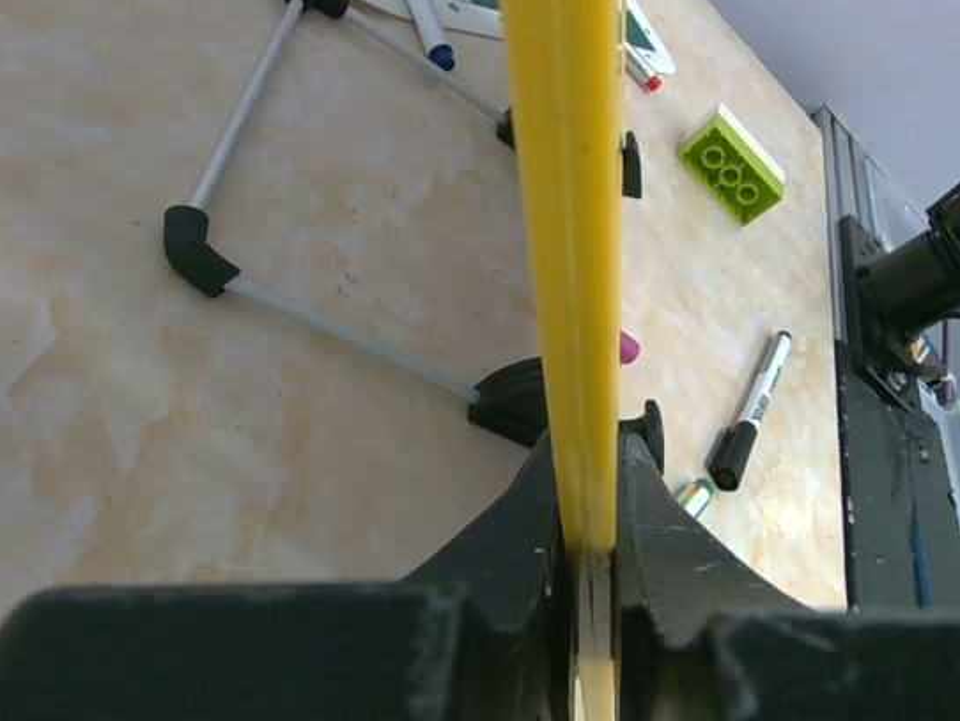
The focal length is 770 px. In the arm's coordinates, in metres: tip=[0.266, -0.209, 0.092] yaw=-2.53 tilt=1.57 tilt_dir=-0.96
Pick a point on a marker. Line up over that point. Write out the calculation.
Marker: pixel (420, 4)
Going straight down, the gripper lands at: (387, 589)
Error right in the image ≈ -0.040 m, ignoring height (the point only appears right of the landing spot because of the viewpoint)
Error up in the image ≈ 0.251 m
Image right, in the arm's axes = (cos(yaw), sin(yaw)) = (cos(-2.53), sin(-2.53)) = (-0.819, -0.574)
Image up, in the arm's axes = (-sin(yaw), cos(yaw)) = (0.574, -0.819)
Move = error right × image right + error up × image up = -0.040 × (-0.819, -0.574) + 0.251 × (0.574, -0.819) = (0.177, -0.183) m
Goal = tip + move = (0.266, -0.209) + (0.177, -0.183) = (0.443, -0.392) m
Length of the move = √(0.177² + (-0.183)²) = 0.255 m
Lined up already (within 0.02 m)? 0.255 ≥ 0.02, so no
